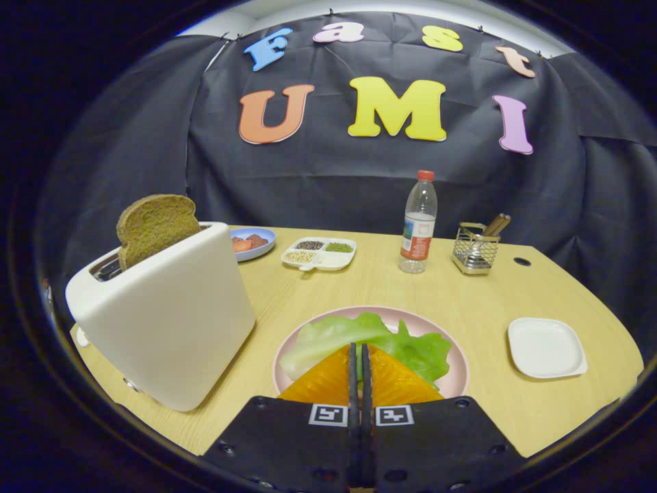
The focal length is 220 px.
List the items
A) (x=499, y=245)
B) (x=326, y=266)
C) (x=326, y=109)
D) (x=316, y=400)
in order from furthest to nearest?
(x=326, y=109)
(x=499, y=245)
(x=326, y=266)
(x=316, y=400)

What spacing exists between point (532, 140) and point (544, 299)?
29.68 inches

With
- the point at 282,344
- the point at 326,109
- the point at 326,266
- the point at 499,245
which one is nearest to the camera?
the point at 282,344

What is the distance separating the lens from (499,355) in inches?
7.31

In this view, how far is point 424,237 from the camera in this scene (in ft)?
1.324

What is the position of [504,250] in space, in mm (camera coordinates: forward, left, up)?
(517, -531, -13)

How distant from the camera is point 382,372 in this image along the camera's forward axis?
98 mm

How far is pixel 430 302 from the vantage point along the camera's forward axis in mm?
332

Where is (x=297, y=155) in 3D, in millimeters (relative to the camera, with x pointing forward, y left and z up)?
(736, 126, 379)

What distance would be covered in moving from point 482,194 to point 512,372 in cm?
73.2

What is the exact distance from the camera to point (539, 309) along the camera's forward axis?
9.78 inches

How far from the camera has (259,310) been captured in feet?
1.085

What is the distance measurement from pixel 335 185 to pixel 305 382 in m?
0.739

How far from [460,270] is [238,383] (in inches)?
19.57

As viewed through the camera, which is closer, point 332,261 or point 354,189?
point 332,261

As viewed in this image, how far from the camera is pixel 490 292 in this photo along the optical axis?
339mm

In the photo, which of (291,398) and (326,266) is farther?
(326,266)

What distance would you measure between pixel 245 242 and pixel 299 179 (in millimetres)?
359

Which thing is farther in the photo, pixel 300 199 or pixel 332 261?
pixel 300 199

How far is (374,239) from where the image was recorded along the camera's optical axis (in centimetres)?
64.7

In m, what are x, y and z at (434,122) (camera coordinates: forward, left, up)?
(0.601, -0.351, 0.519)

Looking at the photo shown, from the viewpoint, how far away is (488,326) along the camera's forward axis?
9.78 inches

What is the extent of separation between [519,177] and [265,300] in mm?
959
